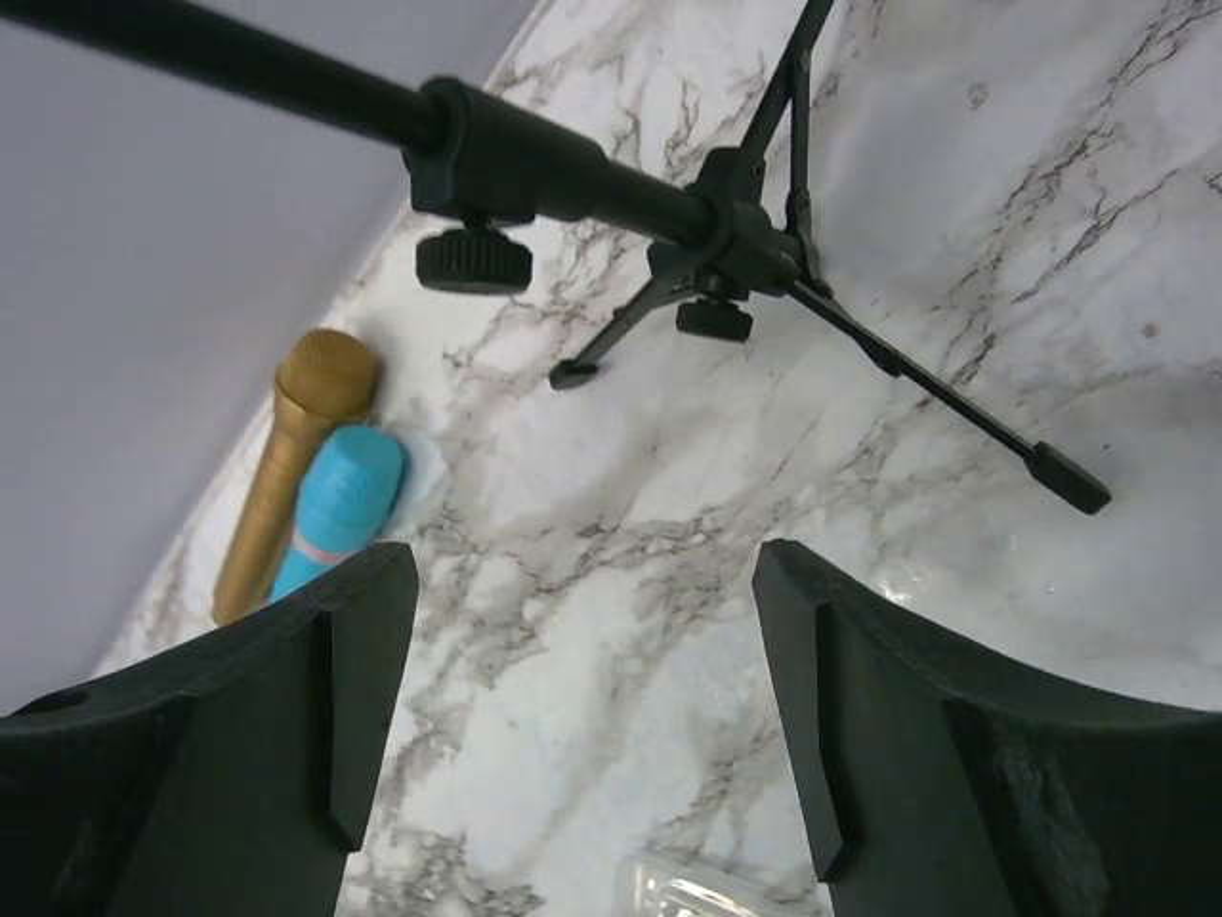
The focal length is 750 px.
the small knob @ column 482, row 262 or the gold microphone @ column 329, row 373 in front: small knob
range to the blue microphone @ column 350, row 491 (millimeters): 370
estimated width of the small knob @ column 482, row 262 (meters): 0.011
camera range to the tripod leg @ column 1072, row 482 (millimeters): 199
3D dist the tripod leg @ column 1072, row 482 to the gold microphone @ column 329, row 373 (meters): 0.324
